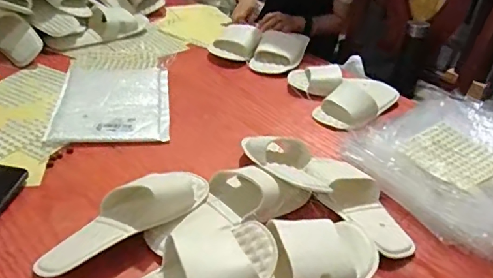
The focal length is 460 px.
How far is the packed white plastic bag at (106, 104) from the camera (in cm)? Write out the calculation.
Edges: (51, 117), (169, 116)
True span across the view ~ 24.5 cm
Span in the image = sqrt((169 - 51)**2 + (117 - 116)**2) = 118 px
Depth = focal length * true span / span in the image = 460 * 24.5 / 118 = 95.5 cm
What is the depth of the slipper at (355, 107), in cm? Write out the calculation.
Edges: (312, 115), (399, 93)
True span across the view ~ 19.9 cm
Span in the image = sqrt((399 - 312)**2 + (115 - 93)**2) = 90 px
Depth = focal length * true span / span in the image = 460 * 19.9 / 90 = 101.7 cm
